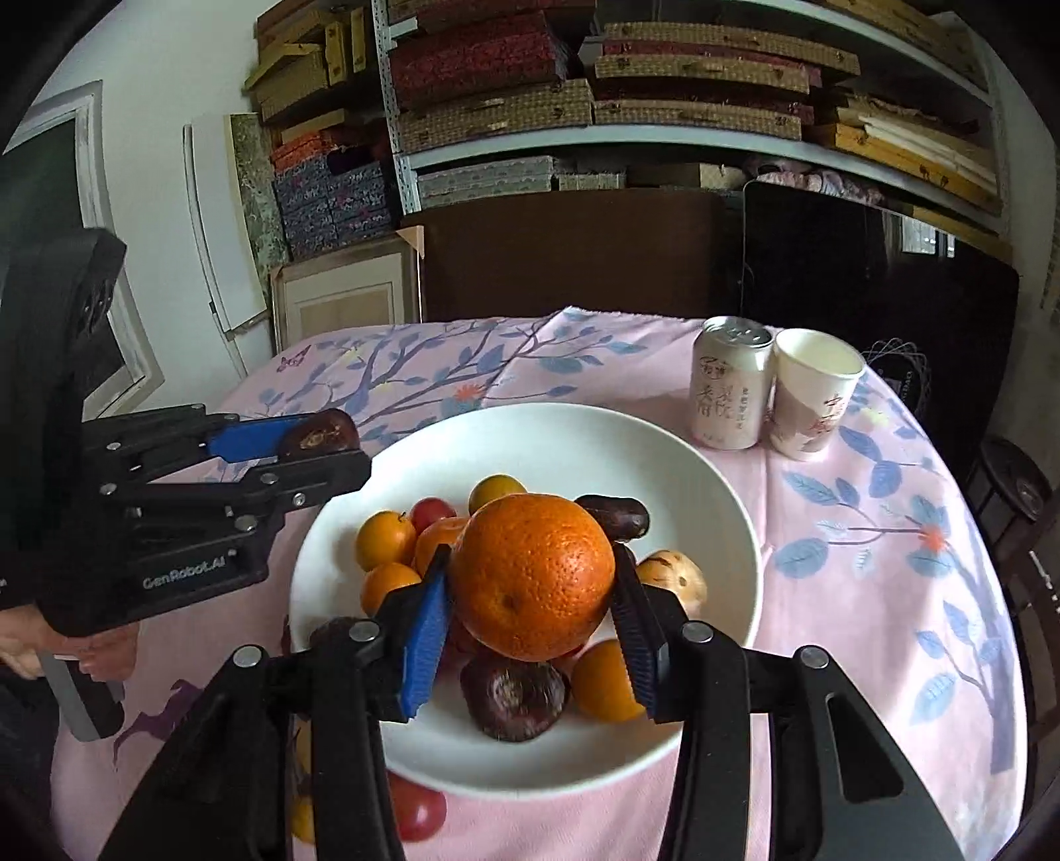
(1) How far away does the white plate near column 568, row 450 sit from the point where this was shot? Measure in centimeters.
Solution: 29.0 centimeters.
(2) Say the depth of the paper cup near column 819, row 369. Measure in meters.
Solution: 0.215 meters.
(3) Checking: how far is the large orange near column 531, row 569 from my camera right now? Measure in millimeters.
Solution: 94 millimeters.
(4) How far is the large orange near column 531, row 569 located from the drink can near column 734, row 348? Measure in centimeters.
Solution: 22.7 centimeters.
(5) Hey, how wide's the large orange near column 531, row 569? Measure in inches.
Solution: 1.6 inches.
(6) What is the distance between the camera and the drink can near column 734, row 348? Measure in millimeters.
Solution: 247 millimeters.
